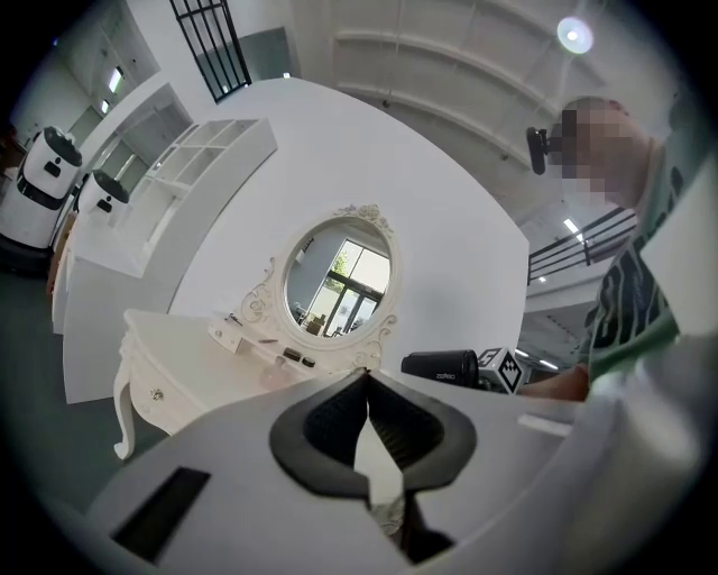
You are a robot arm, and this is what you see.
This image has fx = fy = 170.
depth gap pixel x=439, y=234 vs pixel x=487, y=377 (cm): 60.9
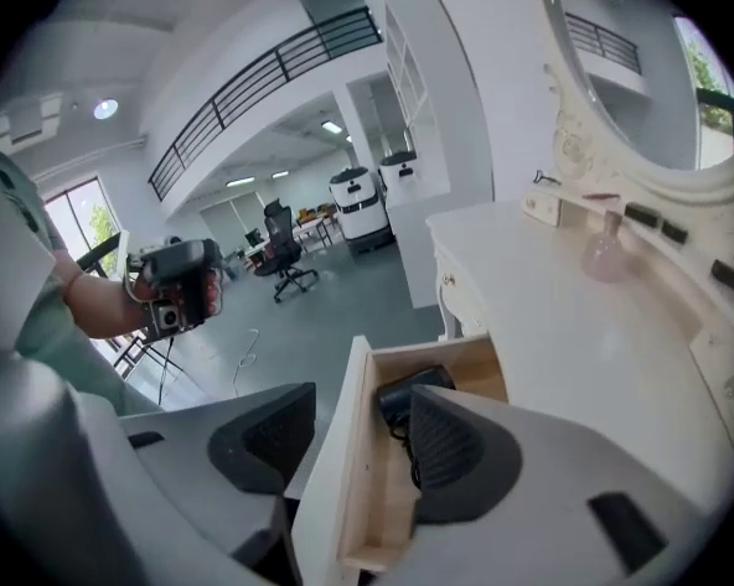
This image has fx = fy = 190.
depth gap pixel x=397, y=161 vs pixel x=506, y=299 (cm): 167.5
